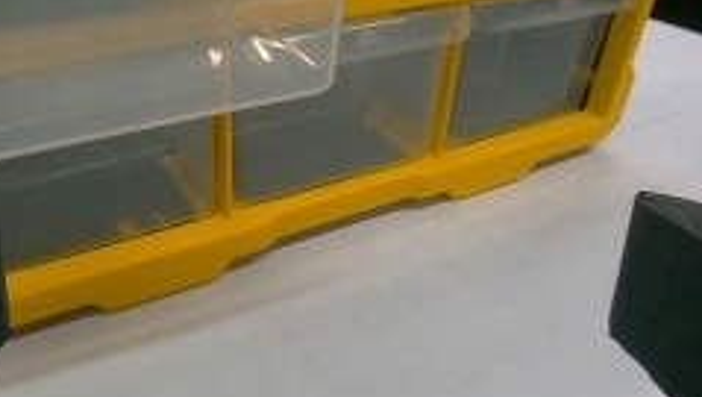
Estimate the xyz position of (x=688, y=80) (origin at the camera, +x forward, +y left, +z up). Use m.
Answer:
(0.546, -0.261, 0.093)

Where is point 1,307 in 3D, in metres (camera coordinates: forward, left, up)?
(0.085, 0.050, -0.016)

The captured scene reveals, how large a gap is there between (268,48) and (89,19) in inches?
1.83

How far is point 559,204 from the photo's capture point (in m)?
0.367

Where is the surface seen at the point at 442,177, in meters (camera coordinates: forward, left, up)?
(0.342, -0.045, 0.011)

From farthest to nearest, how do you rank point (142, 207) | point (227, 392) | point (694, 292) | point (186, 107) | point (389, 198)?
1. point (389, 198)
2. point (142, 207)
3. point (227, 392)
4. point (186, 107)
5. point (694, 292)

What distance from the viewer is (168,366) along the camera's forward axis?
23.7 centimetres

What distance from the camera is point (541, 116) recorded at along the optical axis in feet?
1.281

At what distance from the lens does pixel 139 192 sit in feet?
0.837

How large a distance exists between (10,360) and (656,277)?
22.3 centimetres

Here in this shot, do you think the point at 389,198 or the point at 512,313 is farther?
the point at 389,198

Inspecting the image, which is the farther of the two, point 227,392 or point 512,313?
point 512,313

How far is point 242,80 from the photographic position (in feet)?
0.536

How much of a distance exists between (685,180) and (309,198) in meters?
0.234

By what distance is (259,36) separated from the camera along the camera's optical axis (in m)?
0.164

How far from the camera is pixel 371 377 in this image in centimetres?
24.6

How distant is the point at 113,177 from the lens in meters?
0.244

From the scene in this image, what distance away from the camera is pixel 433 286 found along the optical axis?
29.6cm

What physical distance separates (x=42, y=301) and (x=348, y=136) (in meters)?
0.156

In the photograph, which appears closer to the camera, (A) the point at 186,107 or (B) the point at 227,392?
(A) the point at 186,107

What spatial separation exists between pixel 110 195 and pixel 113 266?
0.029 metres

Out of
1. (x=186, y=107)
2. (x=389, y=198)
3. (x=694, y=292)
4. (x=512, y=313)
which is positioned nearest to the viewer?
(x=694, y=292)

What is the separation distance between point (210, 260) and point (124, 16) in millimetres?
148
